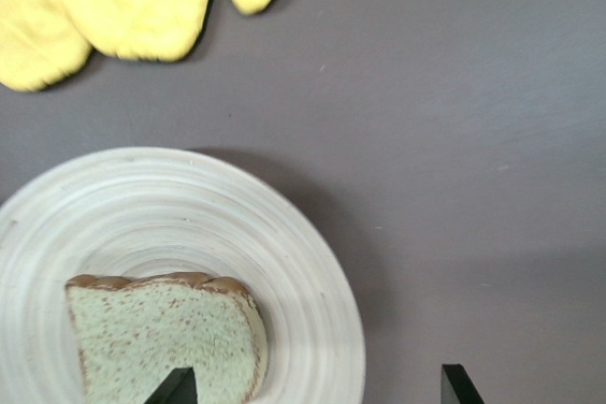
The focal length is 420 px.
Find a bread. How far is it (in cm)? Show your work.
Pixel: (162, 338)
Endpoints: (78, 350), (266, 335)
Span in pixels = sqrt((266 - 78)^2 + (350 - 335)^2) = 189 px
True span ≈ 13.8 cm
Distance from the camera = focal length * true span / span in pixels = 420 * 13.8 / 189 = 30.7 cm
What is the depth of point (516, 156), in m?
0.306
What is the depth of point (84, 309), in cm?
29.7
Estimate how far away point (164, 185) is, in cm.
28.6
